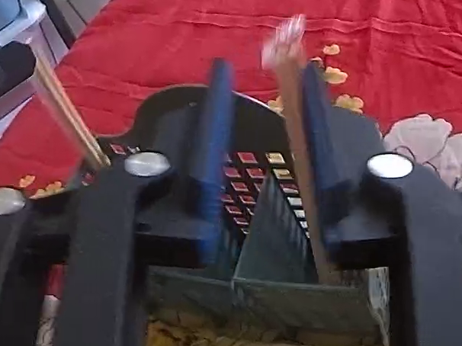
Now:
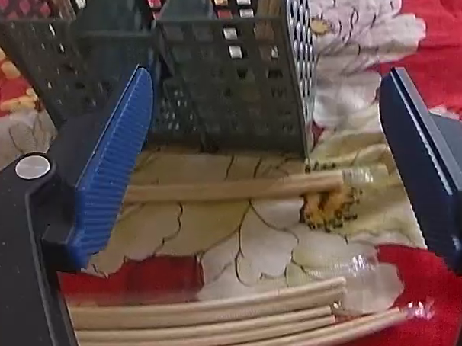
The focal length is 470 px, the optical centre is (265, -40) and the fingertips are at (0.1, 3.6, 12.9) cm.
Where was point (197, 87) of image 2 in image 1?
[278, 307]
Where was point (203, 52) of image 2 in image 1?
[284, 297]
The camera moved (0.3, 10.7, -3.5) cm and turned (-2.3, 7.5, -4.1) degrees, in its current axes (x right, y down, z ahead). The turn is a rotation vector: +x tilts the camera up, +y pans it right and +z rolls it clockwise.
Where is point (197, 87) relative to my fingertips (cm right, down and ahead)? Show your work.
Match in image 1: (278, 307)
Lens distortion: too large to triangulate
Depth ≈ 23.5 cm
Right of the camera ≈ -3.5 cm
Down from the camera ≈ 6.5 cm
From the fingertips = (right, down, depth) - fingertips = (-3.5, 6.5, 23.5) - (0.1, 3.6, 12.9) = (-3.6, 2.9, 10.6) cm
Between the fingers? no
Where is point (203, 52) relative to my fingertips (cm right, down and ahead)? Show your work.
Match in image 1: (284, 297)
Lens distortion: too large to triangulate
Depth ≈ 21.8 cm
Right of the camera ≈ -3.0 cm
Down from the camera ≈ 4.4 cm
From the fingertips = (right, down, depth) - fingertips = (-3.0, 4.4, 21.8) - (0.1, 3.6, 12.9) = (-3.1, 0.8, 8.9) cm
Between the fingers? no
